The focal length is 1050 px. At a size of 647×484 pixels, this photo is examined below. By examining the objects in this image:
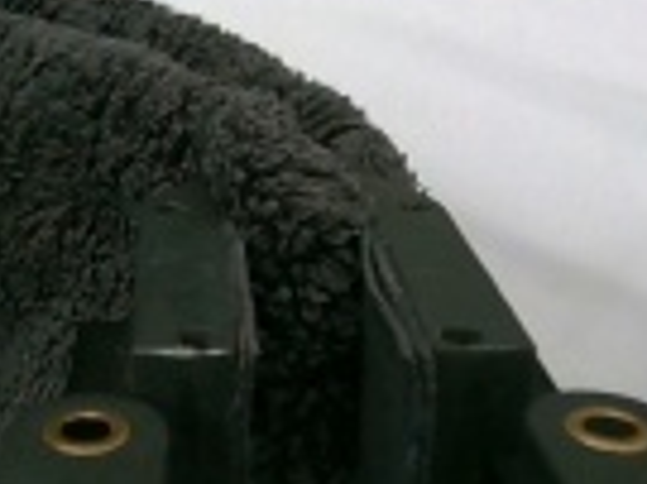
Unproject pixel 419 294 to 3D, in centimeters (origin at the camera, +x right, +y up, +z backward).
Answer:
(0.7, -0.4, -8.3)

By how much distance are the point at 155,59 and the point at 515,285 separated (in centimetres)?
18.3

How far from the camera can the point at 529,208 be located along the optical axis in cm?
29.8

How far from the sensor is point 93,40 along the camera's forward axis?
4.66 inches

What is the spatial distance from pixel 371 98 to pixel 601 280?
0.324 ft

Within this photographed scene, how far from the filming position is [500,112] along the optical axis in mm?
326

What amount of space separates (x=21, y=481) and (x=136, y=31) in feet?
0.281

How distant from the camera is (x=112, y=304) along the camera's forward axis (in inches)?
4.18

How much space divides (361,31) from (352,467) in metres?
0.285

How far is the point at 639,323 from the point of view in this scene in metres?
0.268

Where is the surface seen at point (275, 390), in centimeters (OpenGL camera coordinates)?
(-0.5, -1.3, -9.4)

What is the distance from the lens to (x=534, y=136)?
31.8 cm

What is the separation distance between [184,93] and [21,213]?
0.026 metres

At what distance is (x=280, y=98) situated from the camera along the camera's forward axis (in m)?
0.111

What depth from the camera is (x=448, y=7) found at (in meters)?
0.367

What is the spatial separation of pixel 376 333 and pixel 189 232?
0.019m

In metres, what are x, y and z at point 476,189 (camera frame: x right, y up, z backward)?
(0.042, 0.015, -0.304)

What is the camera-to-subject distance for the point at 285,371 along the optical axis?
0.094 meters
